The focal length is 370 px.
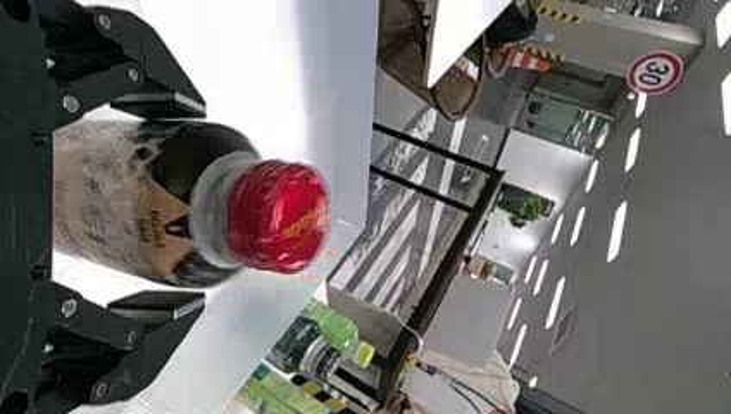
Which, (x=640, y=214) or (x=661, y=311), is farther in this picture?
(x=640, y=214)

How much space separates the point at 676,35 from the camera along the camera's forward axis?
19.516 feet

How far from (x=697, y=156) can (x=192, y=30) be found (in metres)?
5.95

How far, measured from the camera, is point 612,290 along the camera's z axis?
5107mm

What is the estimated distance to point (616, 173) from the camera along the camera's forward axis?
289.38 inches

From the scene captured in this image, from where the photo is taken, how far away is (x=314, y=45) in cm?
34.6

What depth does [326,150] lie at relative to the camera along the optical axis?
421 mm

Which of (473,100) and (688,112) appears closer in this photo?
(473,100)

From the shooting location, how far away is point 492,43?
1.74 m

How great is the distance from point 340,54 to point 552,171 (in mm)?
10146

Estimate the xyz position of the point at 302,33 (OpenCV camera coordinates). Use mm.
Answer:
(-58, -157, 338)

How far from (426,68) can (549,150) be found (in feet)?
30.90

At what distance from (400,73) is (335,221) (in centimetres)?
131.7

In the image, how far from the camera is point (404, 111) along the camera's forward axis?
3.44 m

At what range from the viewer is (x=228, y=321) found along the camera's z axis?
1.193ft

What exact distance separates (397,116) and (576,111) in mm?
7916

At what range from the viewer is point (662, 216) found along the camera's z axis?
15.188 feet

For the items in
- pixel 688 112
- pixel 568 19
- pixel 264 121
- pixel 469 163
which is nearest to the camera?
pixel 264 121

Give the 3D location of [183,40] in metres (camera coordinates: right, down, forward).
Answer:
(-0.125, -0.113, 0.254)

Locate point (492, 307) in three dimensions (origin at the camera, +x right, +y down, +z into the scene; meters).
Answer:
(0.459, 0.373, 1.354)

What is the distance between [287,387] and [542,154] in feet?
33.26

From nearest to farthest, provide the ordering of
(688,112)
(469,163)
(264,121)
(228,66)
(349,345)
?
1. (228,66)
2. (264,121)
3. (349,345)
4. (469,163)
5. (688,112)

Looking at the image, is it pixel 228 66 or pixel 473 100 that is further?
pixel 473 100
